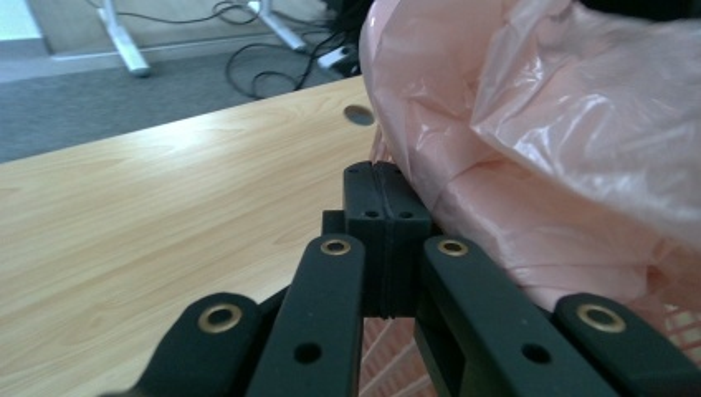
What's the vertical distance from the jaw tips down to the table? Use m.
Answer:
0.236 m.
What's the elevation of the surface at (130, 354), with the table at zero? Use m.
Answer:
0.000 m.
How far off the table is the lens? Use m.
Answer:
0.311 m.
